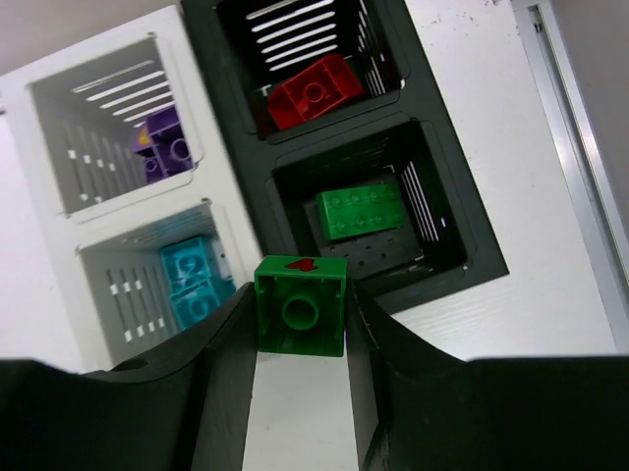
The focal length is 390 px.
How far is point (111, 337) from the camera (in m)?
0.200
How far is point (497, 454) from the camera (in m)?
0.031
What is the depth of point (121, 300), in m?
0.218
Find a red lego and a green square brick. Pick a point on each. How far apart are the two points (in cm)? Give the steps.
Red lego: pixel (328, 83), depth ≈ 26.1 cm
Green square brick: pixel (300, 291), depth ≈ 13.7 cm
Difference in the image plane ≈ 12.4 cm
Depth difference = 26.1 - 13.7 = 12.4 cm
Total distance = √(difference in the image plane² + depth difference²) = √(12.4² + 12.4²) = 17.5 cm
